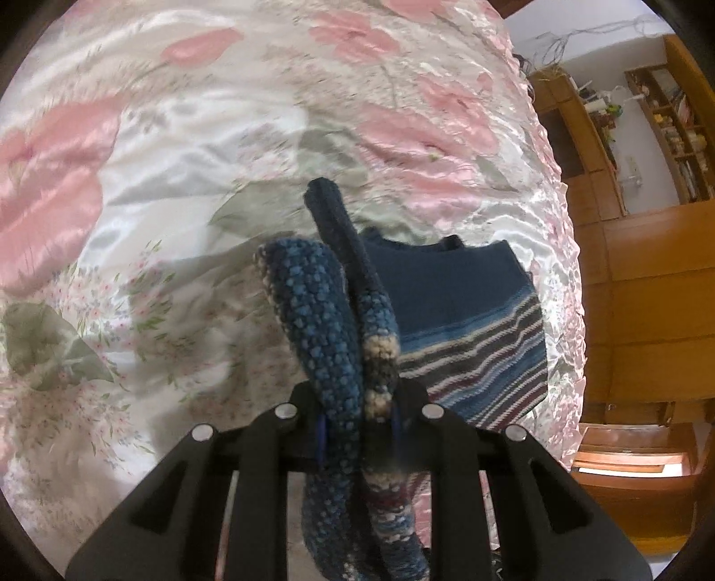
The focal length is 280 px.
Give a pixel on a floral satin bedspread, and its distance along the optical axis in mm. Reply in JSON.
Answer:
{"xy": [223, 133], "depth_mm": 172}

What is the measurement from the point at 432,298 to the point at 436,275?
0.03 metres

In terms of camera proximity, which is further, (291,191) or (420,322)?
(420,322)

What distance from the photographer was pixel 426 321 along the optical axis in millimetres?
273

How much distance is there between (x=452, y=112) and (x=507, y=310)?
0.34 metres

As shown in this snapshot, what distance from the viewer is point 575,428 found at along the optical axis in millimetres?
579

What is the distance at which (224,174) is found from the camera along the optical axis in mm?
185

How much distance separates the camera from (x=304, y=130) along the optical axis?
0.710 ft

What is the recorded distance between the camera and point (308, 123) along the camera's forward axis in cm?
21.6

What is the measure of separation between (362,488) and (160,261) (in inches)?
7.40

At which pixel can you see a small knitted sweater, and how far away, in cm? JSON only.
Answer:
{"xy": [464, 313], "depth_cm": 30.4}

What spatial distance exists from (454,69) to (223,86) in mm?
491

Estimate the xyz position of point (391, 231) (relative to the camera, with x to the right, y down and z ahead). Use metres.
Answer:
(0.033, -0.065, 0.284)

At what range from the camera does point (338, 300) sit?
0.09 m

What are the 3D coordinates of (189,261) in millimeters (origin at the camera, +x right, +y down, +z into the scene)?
(-126, -24, 172)

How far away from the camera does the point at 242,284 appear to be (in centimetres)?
19.8

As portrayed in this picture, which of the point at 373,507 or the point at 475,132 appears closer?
the point at 373,507

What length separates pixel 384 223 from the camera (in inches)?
10.98

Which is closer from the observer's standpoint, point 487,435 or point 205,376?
point 487,435
